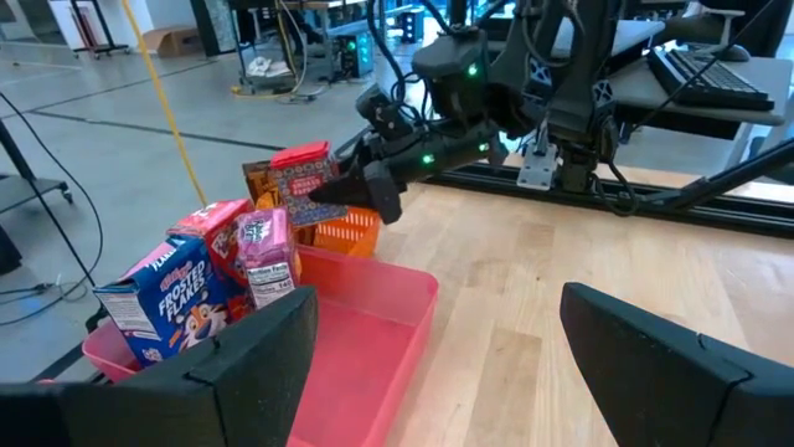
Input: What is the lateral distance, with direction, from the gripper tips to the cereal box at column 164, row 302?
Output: Left: 7.6 in
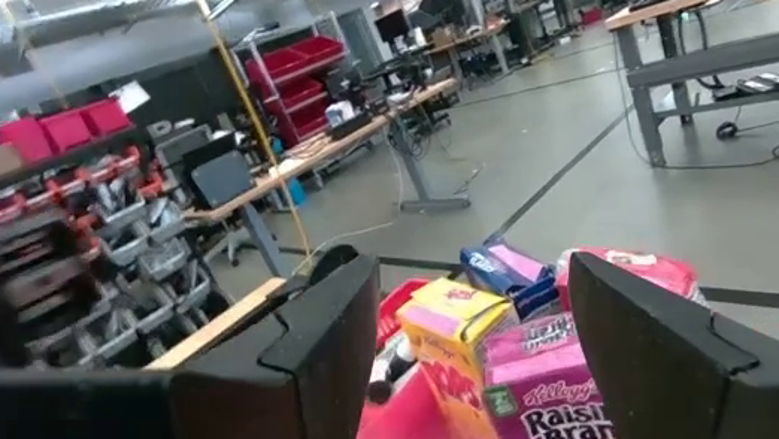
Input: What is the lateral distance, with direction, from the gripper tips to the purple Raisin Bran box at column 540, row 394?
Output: Right: 1.7 in
